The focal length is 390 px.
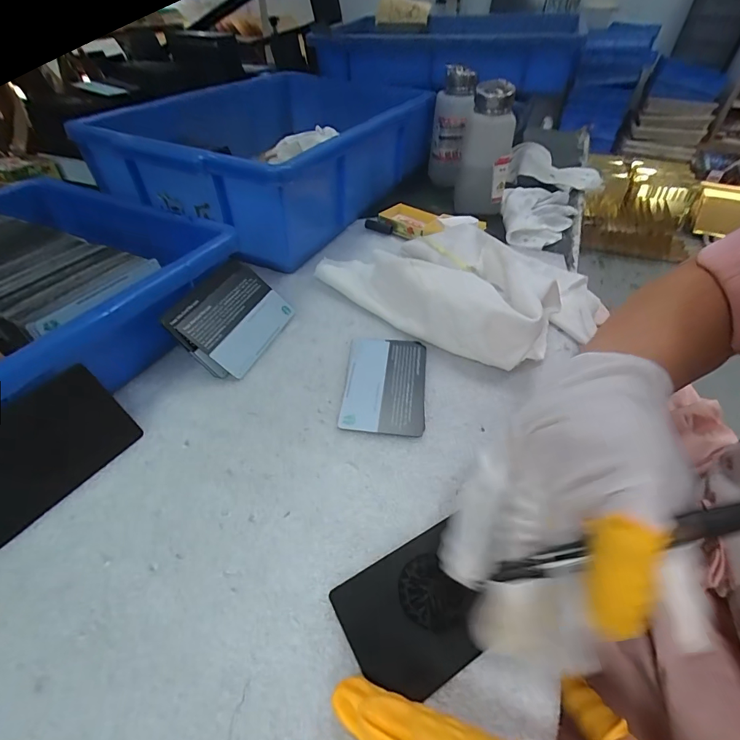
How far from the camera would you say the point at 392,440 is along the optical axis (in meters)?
0.242

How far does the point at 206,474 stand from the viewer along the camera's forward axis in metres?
0.222

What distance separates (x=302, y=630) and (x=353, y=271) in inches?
11.13

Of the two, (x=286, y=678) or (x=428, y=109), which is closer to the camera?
(x=286, y=678)

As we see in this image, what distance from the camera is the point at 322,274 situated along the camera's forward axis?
35.7 cm

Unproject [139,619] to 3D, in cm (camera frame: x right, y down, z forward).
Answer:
(-10.0, 10.9, 17.0)

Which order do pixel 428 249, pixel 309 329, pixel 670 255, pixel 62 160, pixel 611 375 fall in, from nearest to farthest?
pixel 611 375
pixel 309 329
pixel 428 249
pixel 62 160
pixel 670 255

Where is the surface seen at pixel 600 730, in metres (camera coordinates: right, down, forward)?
(0.093, 0.145, 0.158)

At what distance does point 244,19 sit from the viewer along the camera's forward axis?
4.423ft

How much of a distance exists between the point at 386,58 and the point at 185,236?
1.162ft

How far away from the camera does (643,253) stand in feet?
5.932

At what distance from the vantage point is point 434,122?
1.644 ft

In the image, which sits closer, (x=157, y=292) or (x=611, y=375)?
(x=611, y=375)

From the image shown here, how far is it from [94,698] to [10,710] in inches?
1.21

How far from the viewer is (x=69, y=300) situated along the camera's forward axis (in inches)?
9.28

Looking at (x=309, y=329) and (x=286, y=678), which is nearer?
(x=286, y=678)

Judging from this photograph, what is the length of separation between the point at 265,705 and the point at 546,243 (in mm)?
438

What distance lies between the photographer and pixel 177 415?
0.252 m

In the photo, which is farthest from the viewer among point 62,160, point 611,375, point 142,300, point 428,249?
point 62,160

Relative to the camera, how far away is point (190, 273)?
0.885ft

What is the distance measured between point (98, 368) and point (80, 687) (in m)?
0.168

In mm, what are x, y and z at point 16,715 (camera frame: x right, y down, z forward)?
(-133, 130, 148)

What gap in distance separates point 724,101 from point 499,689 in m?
2.870
